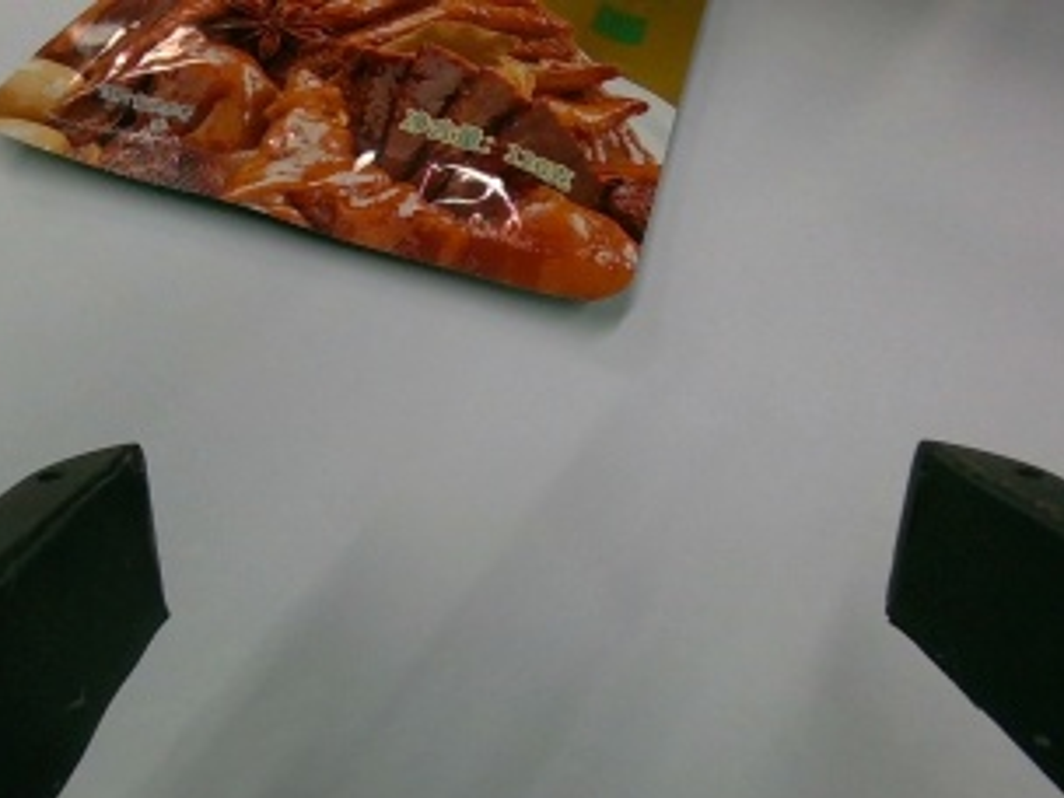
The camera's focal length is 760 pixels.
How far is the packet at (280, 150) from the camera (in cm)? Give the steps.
True size ≈ 14.8 cm
Endpoints: (43, 150), (663, 150)
Size in the image = 663 − 43 = 620 px
Depth = focal length × true size / size in the image = 760 × 14.8 / 620 = 18.1 cm
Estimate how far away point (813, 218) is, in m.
0.184
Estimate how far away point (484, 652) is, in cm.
13.2
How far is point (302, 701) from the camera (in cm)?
12.7
